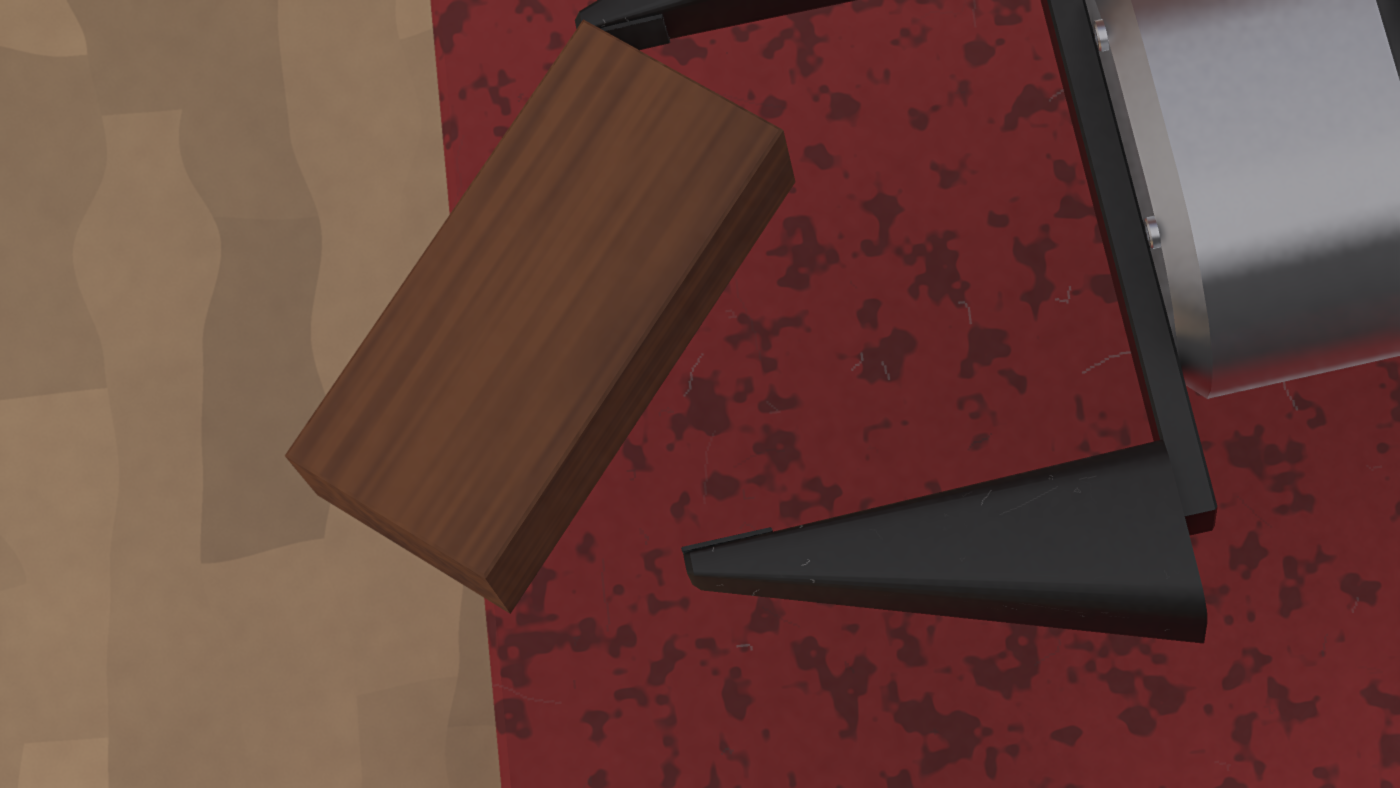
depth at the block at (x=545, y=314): 508 mm.
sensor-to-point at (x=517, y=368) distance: 505 mm.
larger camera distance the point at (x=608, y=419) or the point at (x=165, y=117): The point at (x=165, y=117).
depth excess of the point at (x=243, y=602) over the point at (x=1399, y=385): 688 mm.
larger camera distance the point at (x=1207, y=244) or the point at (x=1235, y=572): The point at (x=1235, y=572).
